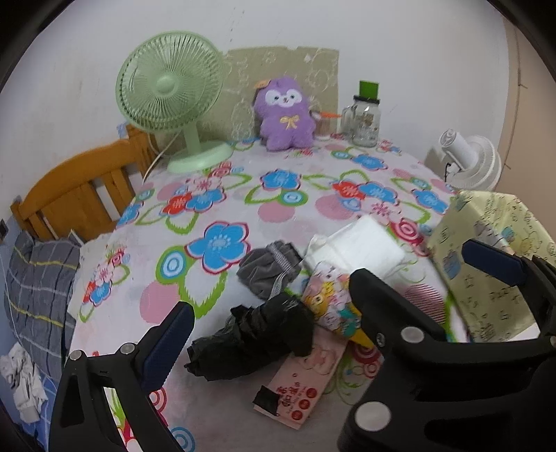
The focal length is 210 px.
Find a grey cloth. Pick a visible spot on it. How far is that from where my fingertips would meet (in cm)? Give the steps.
Where the fingertips would meet: pixel (280, 298), depth ≈ 13.1 cm
Grey cloth: pixel (267, 267), depth ≈ 19.7 cm
Forward = object depth - fingertip depth = 19.7 - 13.1 = 6.6 cm
Right of the fingertips ≈ -1.2 cm
Down from the fingertips ≈ -1.2 cm
Straight-line distance = √(forward² + right² + down²) = √(6.6² + (-1.2)² + (-1.2)²) = 6.8 cm
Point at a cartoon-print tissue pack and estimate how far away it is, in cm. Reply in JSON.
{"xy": [330, 303], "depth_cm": 16.6}
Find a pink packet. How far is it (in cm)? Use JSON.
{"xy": [302, 385], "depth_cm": 13.7}
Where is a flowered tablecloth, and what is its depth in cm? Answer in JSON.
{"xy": [215, 194], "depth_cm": 35.4}
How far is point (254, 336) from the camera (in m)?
0.146
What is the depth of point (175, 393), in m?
0.136
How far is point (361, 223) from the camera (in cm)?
21.3
